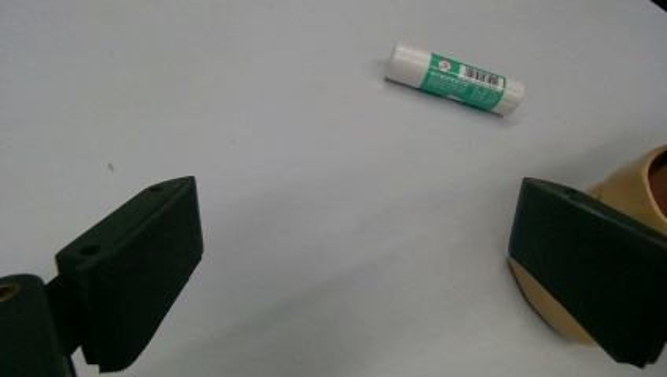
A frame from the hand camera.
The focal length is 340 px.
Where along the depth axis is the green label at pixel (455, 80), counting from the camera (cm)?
23.7 centimeters
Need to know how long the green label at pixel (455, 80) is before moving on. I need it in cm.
5.3 centimeters
